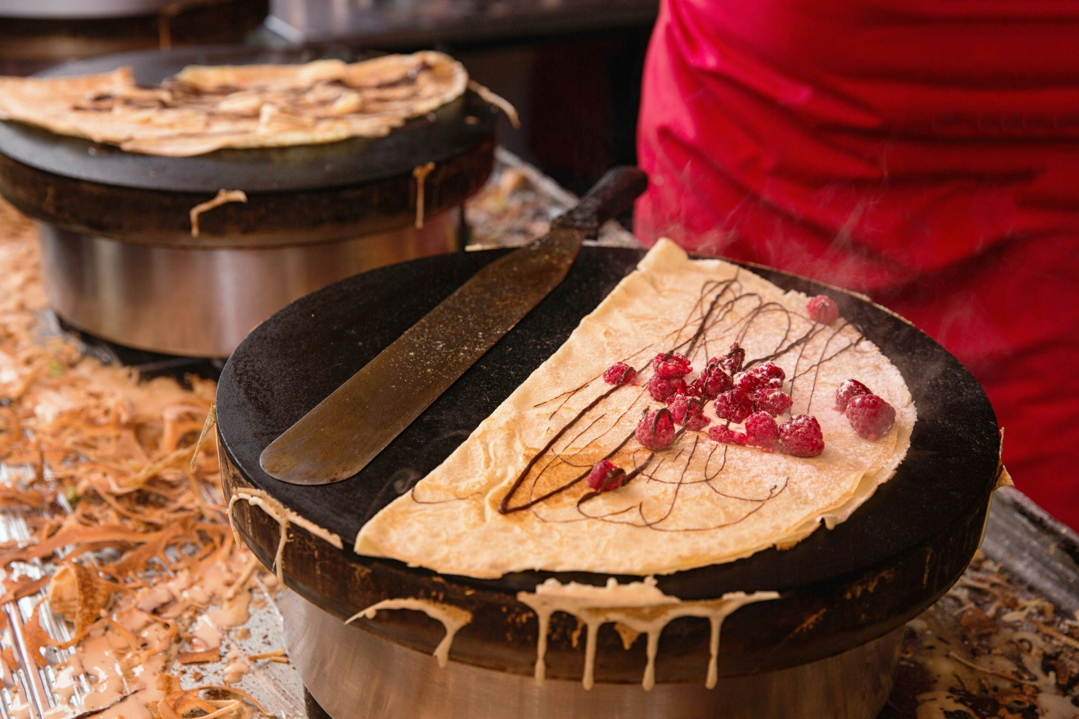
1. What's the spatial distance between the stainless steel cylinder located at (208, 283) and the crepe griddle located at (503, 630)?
about 50.5 centimeters
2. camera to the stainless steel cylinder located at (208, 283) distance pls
about 111.3 centimeters
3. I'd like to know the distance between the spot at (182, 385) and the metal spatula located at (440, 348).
about 38.5 centimeters
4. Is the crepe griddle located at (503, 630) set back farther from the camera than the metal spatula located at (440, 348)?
no
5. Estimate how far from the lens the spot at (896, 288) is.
about 109.5 centimeters
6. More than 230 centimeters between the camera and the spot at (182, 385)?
no
